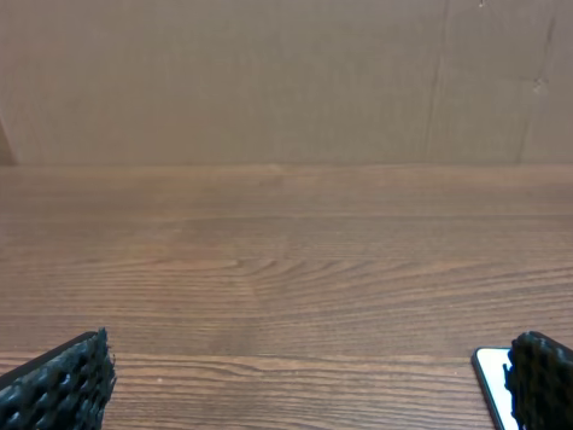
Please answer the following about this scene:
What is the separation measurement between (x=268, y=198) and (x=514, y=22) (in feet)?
1.322

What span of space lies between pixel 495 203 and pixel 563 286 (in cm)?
16.1

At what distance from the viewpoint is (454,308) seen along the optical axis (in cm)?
33.3

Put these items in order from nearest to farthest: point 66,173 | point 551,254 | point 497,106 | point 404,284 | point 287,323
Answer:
point 287,323
point 404,284
point 551,254
point 497,106
point 66,173

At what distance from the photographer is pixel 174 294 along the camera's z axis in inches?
14.38

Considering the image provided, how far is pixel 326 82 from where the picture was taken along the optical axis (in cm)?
56.0

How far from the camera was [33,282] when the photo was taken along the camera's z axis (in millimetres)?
388

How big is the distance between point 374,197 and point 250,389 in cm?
31.3

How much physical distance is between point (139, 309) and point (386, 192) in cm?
33.6

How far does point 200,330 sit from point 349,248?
177mm

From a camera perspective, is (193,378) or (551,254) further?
(551,254)

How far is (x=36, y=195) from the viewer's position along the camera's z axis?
55.8cm

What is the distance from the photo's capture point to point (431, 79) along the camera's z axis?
1.795 feet

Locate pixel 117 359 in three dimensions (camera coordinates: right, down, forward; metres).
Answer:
(-0.129, 0.110, 0.301)

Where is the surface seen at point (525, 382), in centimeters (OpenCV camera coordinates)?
(4.8, 3.4, 7.7)

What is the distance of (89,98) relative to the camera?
23.45 inches

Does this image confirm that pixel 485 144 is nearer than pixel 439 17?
No

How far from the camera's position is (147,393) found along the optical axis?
0.902 ft

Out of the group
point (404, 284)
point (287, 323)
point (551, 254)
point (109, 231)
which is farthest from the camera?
point (109, 231)

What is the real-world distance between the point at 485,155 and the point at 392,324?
1.295 ft

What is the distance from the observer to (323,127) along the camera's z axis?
1.938 feet

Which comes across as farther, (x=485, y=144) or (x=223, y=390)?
(x=485, y=144)

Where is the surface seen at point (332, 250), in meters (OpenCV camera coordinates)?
(0.049, 0.038, 0.415)
